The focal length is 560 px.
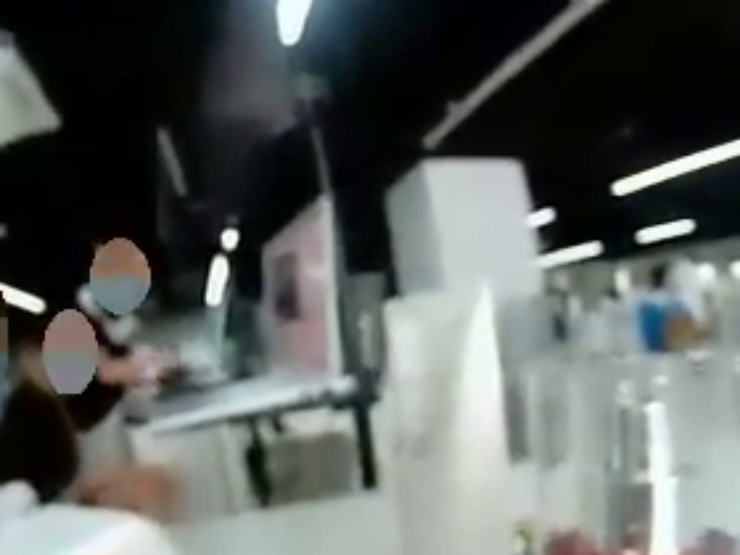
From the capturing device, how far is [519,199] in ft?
14.189

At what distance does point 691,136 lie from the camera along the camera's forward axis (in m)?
3.610

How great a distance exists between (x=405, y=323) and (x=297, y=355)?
0.706 m

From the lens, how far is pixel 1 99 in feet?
7.821

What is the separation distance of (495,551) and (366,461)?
771 mm

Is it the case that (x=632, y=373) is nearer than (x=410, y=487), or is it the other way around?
(x=632, y=373)

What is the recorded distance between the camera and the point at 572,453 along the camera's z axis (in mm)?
105

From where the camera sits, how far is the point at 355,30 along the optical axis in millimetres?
3194

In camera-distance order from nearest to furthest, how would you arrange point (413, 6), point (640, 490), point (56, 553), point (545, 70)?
point (640, 490), point (56, 553), point (413, 6), point (545, 70)

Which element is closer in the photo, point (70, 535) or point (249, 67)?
point (70, 535)

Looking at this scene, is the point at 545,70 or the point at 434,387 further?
the point at 545,70

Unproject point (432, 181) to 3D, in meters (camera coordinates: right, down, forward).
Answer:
(0.477, -0.736, 4.198)

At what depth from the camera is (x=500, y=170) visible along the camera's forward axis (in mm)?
4363

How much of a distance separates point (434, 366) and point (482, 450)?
0.099ft

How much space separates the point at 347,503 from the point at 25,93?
9.193 feet

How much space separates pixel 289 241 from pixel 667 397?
842mm

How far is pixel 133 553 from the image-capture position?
0.139 m

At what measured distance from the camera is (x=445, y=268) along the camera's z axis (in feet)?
13.302

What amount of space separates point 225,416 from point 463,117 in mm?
3810

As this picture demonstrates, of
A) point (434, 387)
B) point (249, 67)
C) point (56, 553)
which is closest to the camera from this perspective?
point (56, 553)

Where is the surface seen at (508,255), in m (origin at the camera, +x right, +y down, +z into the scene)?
(1.044, -0.206, 4.185)

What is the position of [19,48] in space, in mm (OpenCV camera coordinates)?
(-1509, -1207, 2138)

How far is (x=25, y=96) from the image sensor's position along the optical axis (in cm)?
245.7
